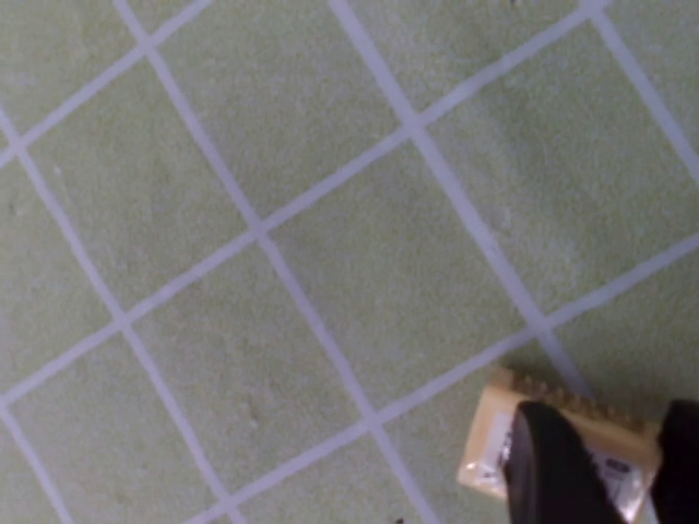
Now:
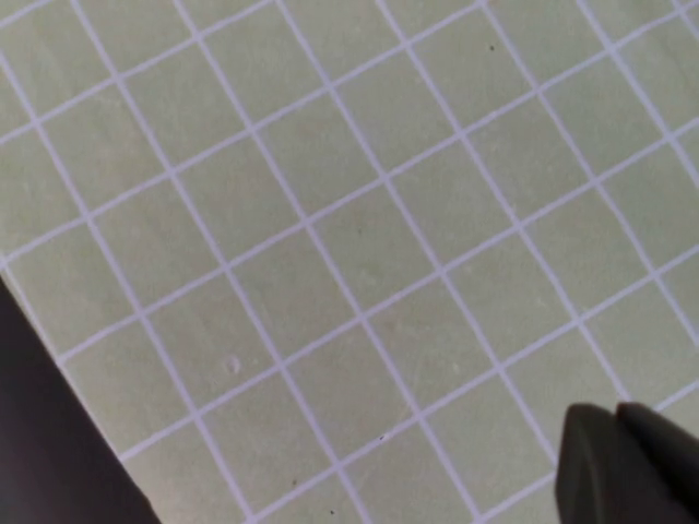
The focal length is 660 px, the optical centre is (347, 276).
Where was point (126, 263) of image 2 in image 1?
out of view
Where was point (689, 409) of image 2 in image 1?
out of view
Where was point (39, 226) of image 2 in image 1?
out of view
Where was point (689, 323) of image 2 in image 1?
out of view
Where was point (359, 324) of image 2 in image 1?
out of view
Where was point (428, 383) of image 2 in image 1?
out of view
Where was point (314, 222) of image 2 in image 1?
out of view
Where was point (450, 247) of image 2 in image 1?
out of view
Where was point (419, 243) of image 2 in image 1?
out of view
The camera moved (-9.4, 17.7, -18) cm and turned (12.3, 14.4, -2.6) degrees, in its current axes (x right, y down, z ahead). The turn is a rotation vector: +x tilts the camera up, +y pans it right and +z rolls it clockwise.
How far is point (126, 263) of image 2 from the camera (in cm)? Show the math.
Match in image 1: out of view, so can't triangulate
Estimated depth ~ 29.0 cm
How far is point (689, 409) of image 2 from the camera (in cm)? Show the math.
Match in image 1: out of view, so can't triangulate
Estimated depth ~ 28.8 cm
